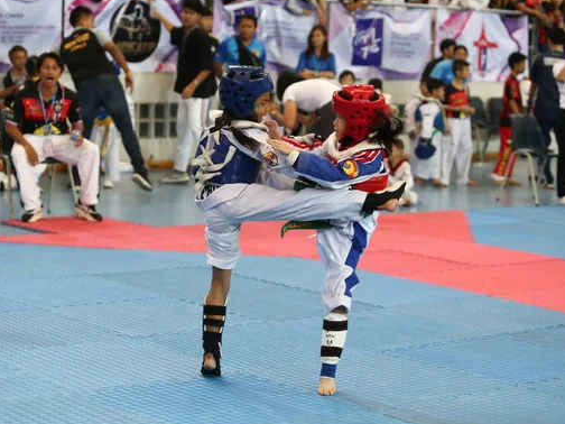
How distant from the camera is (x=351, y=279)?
16.2ft

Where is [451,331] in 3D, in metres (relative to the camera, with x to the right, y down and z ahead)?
(1.00, 0.71, 6.37)

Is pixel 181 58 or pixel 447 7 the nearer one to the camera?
pixel 181 58

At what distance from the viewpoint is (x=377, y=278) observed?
26.1ft

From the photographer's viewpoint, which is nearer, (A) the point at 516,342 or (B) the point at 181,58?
(A) the point at 516,342

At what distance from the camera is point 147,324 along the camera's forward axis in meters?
6.31

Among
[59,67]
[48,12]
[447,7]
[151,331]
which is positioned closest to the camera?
[151,331]

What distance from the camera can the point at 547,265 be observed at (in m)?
8.73

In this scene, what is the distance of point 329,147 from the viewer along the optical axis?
5.00 metres

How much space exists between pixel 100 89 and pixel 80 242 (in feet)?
9.55

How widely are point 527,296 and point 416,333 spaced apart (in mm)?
1536

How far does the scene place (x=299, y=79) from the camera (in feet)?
38.1

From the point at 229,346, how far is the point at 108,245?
3.35 m

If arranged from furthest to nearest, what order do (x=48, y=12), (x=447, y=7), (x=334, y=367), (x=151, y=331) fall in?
(x=447, y=7) > (x=48, y=12) > (x=151, y=331) > (x=334, y=367)

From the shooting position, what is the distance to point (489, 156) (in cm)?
1785

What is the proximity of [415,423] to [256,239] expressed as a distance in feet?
16.6

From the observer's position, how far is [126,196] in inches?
469

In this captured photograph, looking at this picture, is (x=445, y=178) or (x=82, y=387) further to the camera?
(x=445, y=178)

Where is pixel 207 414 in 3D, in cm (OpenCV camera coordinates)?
(-32, 87, 462)

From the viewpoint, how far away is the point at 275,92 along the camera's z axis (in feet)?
47.1

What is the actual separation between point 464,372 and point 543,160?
865 cm

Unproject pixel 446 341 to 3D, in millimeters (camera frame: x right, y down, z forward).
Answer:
(932, 735, 6116)

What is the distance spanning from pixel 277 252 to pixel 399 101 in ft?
26.0
